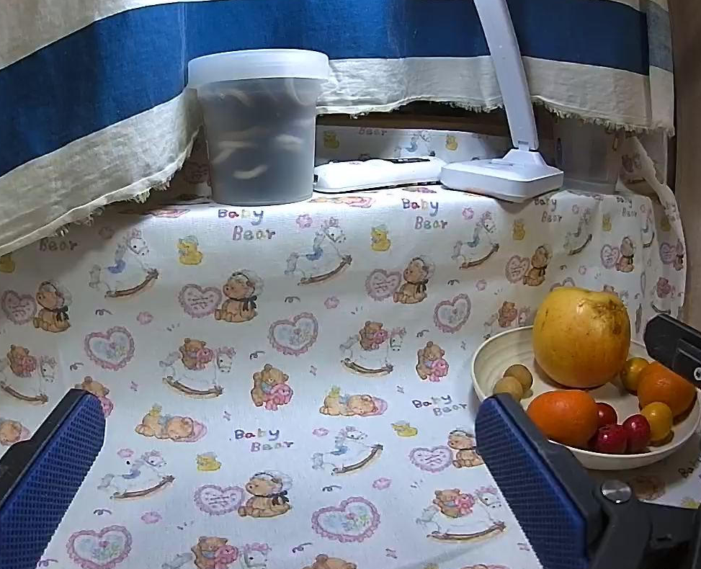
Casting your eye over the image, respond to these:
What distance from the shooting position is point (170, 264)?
26.7cm

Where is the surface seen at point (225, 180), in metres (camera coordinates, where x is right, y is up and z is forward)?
(-0.086, 0.073, 0.293)

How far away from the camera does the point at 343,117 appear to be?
40.5cm

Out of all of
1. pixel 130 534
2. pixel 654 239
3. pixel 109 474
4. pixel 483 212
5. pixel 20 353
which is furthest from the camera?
pixel 654 239

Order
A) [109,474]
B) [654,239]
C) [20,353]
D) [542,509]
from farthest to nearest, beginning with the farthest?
[654,239]
[20,353]
[109,474]
[542,509]

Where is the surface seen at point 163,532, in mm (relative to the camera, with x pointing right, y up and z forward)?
(-92, -132, 190)

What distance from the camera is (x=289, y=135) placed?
28.9cm

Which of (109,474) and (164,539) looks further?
(109,474)

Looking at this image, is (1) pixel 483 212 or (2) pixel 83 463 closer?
(2) pixel 83 463

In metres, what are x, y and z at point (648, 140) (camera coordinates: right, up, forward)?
(0.379, 0.170, 0.438)

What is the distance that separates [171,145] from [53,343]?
0.160 m

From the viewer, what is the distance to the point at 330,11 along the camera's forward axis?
12.09 inches

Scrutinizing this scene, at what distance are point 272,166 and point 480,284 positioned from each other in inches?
7.66

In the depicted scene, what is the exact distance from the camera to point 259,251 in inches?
11.20

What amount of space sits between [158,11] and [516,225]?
313 millimetres

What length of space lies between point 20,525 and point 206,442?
22.2 cm

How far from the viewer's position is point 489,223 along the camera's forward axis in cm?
34.4

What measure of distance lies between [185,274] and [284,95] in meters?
0.136

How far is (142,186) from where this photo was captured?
23.9cm

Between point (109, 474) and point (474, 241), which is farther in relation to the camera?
point (474, 241)

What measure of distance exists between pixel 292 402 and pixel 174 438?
0.088 m

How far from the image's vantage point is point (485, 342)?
355 mm

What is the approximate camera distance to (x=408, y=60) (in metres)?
0.381
